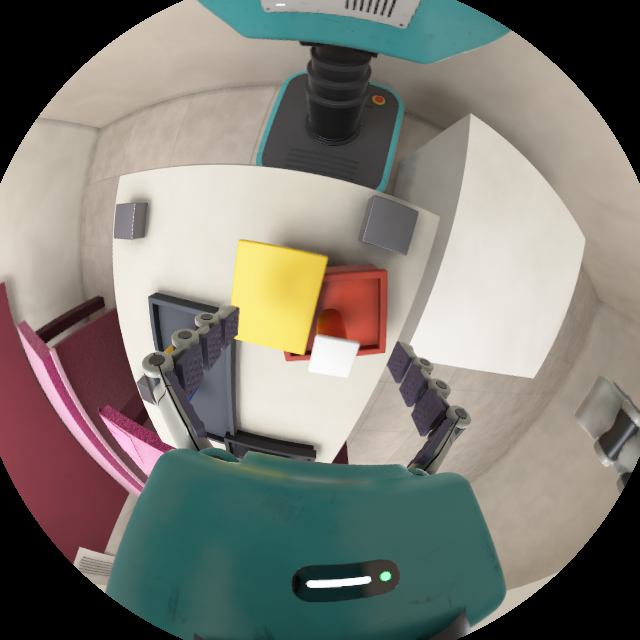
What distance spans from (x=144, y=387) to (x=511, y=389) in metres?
2.474

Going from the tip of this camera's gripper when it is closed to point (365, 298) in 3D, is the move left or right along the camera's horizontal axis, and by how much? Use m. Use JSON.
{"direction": "right", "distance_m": 0.049}

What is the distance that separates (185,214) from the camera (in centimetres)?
21.3

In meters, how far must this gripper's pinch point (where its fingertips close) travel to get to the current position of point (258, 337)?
0.087

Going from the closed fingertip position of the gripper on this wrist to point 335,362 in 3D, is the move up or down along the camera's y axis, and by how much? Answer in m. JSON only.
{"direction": "down", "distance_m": 0.020}

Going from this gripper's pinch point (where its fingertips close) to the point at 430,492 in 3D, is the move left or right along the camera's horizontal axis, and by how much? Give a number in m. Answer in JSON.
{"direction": "right", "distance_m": 0.028}

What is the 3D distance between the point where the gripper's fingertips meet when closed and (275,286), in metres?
0.071

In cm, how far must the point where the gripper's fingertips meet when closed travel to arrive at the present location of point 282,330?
6.7

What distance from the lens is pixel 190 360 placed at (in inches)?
3.16

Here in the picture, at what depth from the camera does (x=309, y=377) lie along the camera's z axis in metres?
0.311

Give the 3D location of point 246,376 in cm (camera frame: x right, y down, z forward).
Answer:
(-11.8, 9.0, 31.4)

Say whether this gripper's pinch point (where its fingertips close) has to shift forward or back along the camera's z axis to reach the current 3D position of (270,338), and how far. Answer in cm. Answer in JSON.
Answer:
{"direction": "forward", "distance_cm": 6.1}

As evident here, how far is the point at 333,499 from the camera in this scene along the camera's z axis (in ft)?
0.101

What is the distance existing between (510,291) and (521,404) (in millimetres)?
2298

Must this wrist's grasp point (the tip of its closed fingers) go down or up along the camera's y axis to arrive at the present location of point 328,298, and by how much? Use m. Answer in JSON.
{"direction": "up", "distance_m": 0.035}

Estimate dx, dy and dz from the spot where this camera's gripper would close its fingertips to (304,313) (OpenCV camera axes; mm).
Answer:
(-13, -19, 49)

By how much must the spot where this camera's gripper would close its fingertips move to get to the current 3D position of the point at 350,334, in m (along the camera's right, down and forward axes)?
(0.035, 0.003, 0.081)

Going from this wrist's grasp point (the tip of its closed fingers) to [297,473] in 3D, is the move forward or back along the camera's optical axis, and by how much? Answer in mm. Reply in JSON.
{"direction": "back", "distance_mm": 110}

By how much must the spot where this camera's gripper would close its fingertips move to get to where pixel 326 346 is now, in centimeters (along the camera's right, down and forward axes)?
(0.6, 0.6, 0.4)

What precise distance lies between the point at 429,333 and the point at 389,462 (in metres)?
1.891
